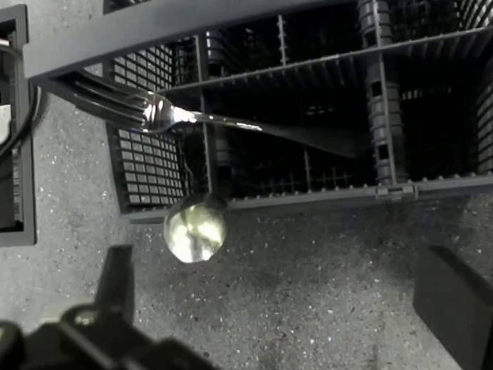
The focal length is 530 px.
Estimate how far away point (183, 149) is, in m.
0.414
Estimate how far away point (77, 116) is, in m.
0.479
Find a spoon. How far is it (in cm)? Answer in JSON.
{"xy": [196, 233], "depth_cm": 28.5}
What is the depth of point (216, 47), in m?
0.325
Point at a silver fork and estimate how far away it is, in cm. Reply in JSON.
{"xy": [181, 116], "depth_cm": 31.1}
